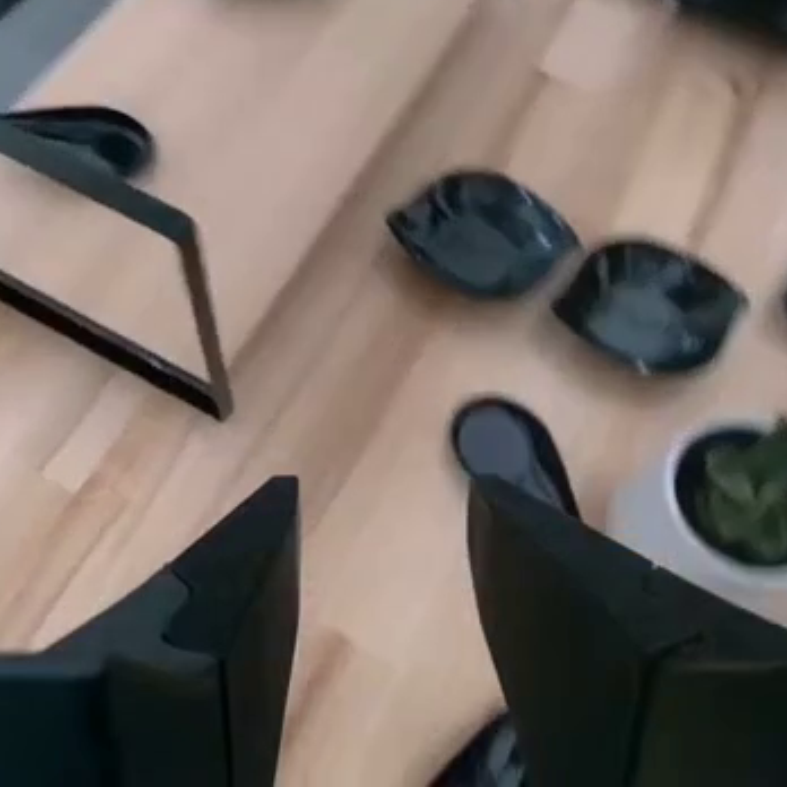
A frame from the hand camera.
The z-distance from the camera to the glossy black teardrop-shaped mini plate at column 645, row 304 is 40 centimeters.
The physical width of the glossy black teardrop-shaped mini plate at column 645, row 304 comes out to 9 centimeters.
